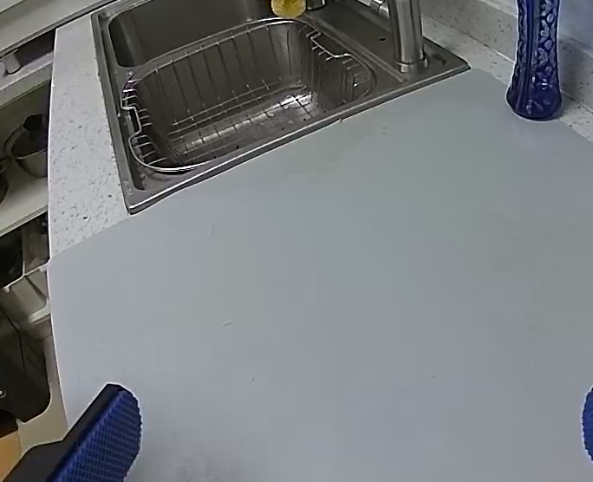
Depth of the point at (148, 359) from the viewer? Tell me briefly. Depth: 38.1 cm.
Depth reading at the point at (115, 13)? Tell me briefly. Depth: 100.6 cm.
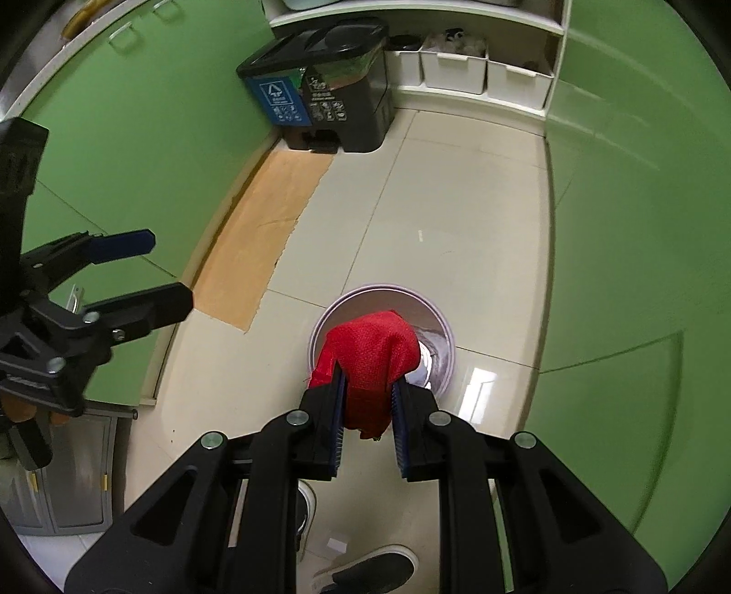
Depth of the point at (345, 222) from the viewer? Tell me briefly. Depth: 71.7 cm.
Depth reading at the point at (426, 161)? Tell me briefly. Depth: 74.2 cm.
